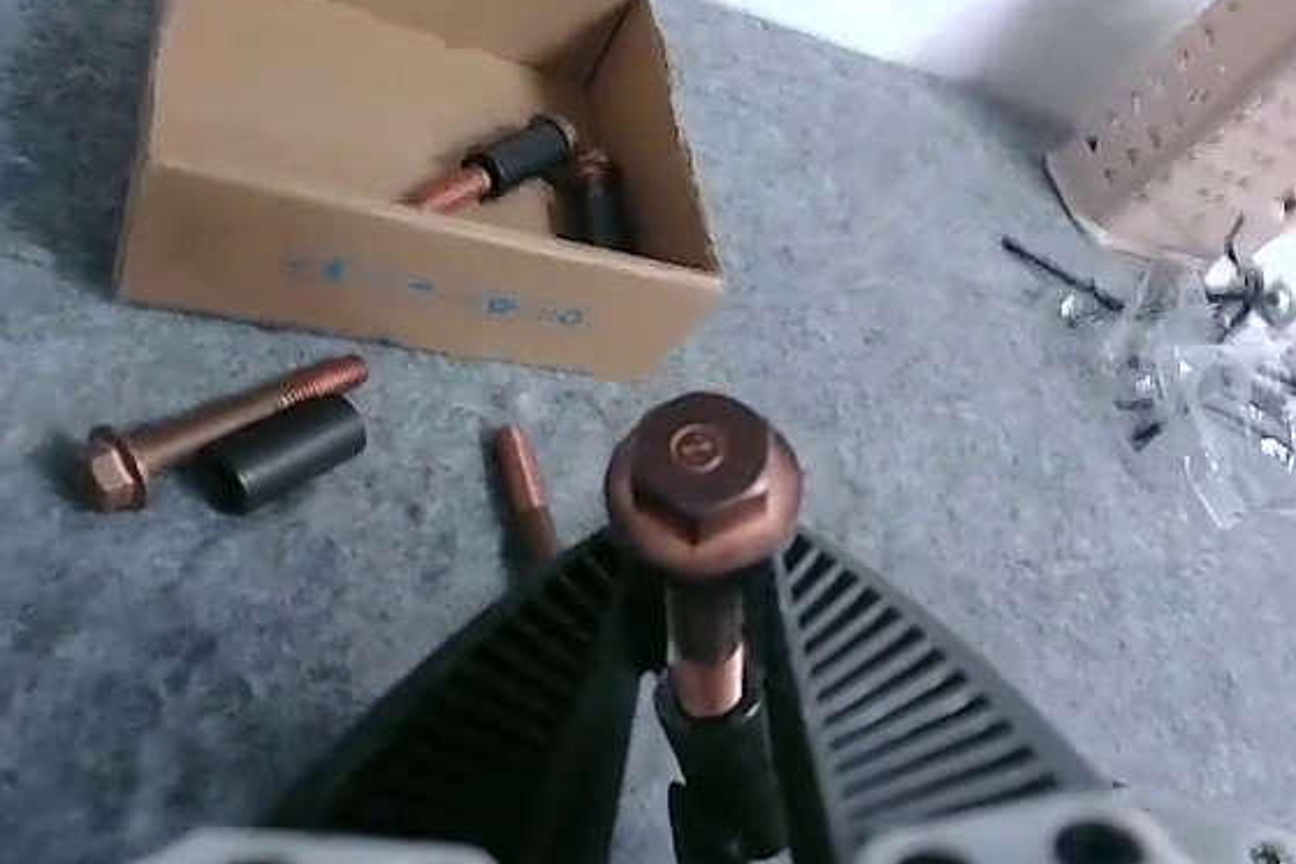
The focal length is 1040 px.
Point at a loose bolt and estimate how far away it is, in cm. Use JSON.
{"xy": [223, 422], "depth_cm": 24.7}
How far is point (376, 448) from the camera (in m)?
0.28
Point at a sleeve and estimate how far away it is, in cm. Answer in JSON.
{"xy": [284, 455], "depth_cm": 24.6}
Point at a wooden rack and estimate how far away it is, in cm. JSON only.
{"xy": [1264, 91], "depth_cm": 50.8}
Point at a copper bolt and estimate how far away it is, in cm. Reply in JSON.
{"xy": [703, 480], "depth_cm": 11.1}
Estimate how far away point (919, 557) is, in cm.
35.8
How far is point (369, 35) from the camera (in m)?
0.36
